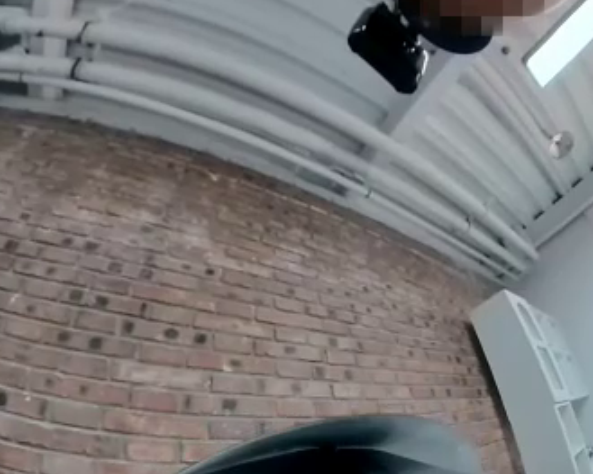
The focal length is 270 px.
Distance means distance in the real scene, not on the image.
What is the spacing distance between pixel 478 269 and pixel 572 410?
149.7 cm

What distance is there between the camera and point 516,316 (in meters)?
1.102

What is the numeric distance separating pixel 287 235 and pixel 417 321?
75.0 cm

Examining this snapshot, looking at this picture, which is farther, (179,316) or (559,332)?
(559,332)

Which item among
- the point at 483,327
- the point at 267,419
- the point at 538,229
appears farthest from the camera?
the point at 538,229

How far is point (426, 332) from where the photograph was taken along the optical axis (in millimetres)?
1178

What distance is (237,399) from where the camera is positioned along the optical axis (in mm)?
617

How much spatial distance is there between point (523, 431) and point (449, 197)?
1.522 metres

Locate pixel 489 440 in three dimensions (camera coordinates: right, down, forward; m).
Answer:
(0.888, 0.893, 0.823)

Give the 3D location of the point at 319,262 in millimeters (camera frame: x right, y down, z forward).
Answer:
(100, 107, 1187)

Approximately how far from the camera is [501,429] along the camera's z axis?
90.1cm

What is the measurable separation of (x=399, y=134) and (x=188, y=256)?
4.510 feet

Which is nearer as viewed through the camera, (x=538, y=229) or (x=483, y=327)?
(x=483, y=327)

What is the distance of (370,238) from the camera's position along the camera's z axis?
5.134 feet

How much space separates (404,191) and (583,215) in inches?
80.79

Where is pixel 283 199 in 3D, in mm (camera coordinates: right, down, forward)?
(-64, -191, 1425)

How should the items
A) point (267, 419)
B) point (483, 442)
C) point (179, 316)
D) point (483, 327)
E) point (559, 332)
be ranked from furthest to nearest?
point (559, 332), point (483, 327), point (483, 442), point (179, 316), point (267, 419)

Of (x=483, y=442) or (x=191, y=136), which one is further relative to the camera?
(x=191, y=136)

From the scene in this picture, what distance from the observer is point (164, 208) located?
1011 mm

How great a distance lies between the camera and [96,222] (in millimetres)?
832

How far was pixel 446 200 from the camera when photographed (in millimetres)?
1850

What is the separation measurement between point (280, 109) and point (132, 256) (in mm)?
1116

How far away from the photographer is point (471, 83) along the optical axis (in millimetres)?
1535
